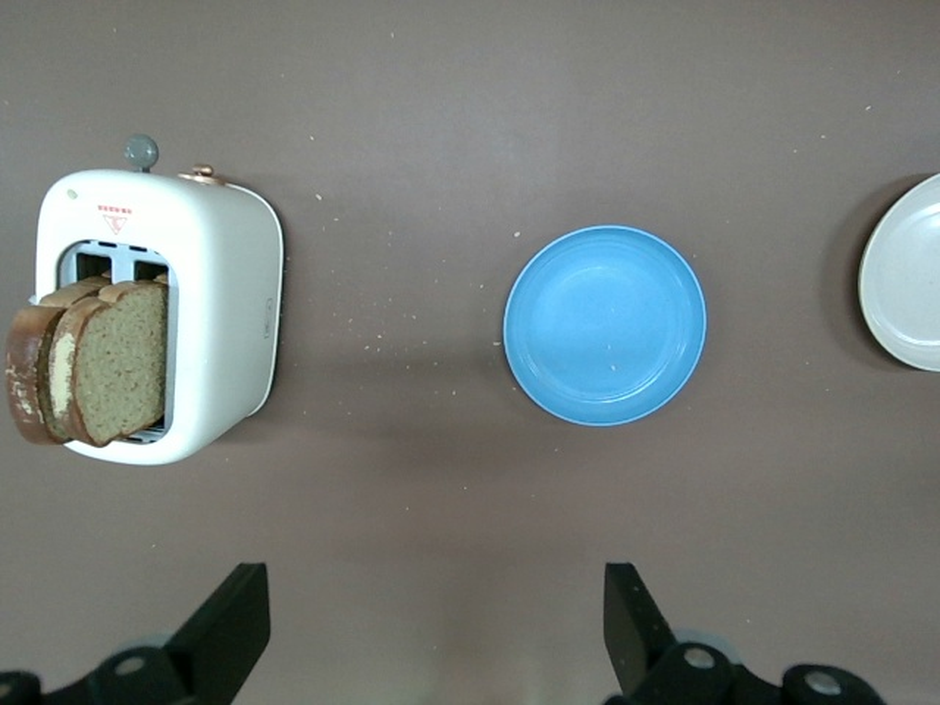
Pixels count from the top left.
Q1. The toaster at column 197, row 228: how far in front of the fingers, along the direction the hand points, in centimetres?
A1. Something like 25.3cm.

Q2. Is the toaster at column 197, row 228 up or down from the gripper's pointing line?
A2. Move up.

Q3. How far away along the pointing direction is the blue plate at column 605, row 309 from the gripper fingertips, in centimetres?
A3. About 41.5cm.

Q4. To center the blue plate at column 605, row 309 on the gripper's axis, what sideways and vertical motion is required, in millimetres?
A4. You'd move 141mm to the right and 76mm up.

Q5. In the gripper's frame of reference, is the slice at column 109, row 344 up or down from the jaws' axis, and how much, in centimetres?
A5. Go 5.3cm up.

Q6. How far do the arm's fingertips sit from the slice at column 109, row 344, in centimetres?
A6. Around 32.5cm, I'd say.

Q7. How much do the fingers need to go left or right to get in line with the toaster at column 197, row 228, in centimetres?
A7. 18.9cm to the left, more or less.

